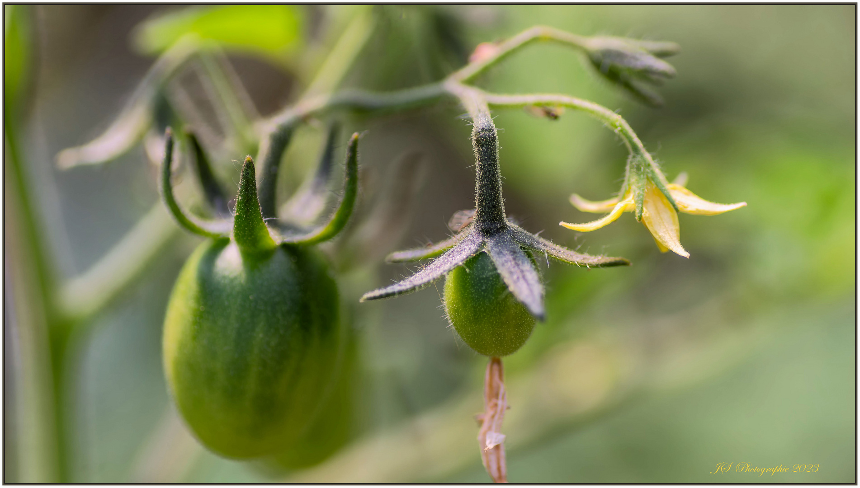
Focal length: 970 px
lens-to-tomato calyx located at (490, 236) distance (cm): 9.5
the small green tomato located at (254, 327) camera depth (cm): 10.4
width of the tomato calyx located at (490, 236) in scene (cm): 2.3
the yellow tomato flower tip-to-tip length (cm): 1.8
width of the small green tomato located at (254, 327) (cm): 1.9
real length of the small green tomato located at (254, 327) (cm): 3.3
